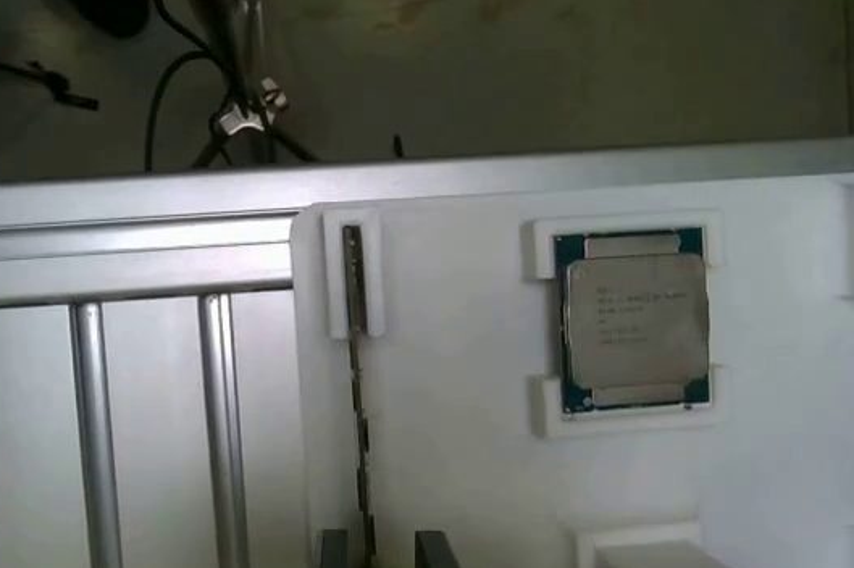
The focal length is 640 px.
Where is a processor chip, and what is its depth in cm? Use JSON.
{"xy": [633, 288], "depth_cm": 18.2}
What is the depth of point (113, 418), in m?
0.197
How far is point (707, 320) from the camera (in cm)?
18.3
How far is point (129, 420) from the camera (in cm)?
19.7
